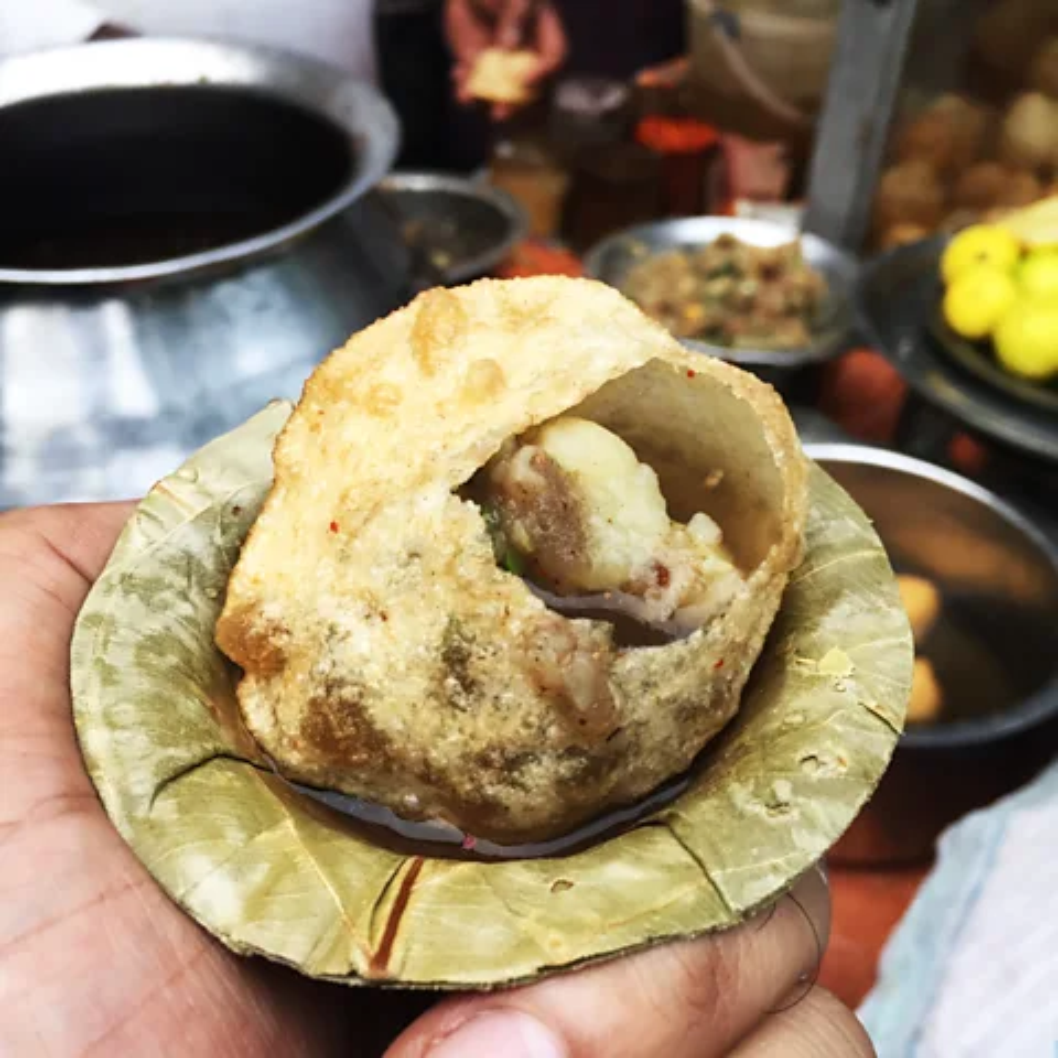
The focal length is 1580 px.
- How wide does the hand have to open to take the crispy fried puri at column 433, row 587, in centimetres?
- ~6.0 cm
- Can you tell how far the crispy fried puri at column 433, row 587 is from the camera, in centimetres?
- ~16.1 cm
